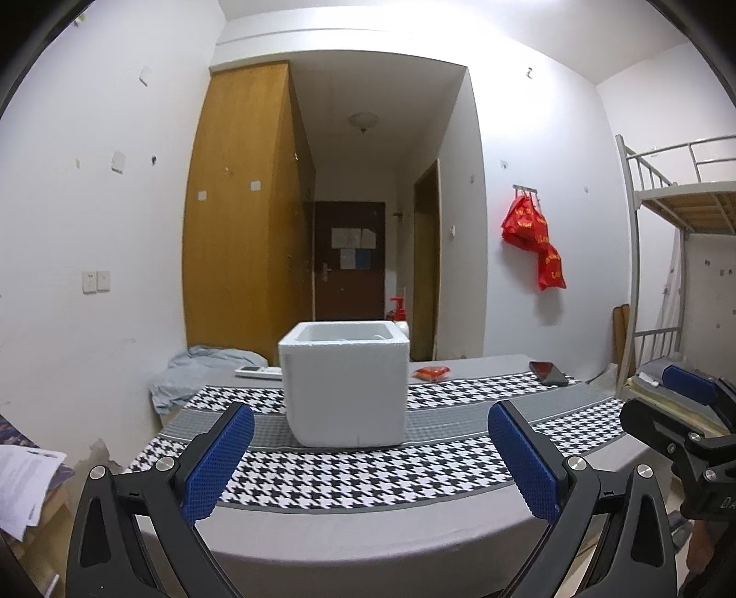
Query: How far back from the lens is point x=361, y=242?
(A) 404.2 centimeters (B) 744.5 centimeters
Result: (A)
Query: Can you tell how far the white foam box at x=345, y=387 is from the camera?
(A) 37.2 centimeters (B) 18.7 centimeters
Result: (A)
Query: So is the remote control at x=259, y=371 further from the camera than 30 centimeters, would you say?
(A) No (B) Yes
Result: (B)
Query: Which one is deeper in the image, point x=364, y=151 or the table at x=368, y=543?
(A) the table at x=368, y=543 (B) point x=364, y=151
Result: (B)
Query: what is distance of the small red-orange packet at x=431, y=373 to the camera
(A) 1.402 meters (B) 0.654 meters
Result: (B)
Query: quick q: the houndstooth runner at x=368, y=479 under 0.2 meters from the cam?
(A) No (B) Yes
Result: (A)
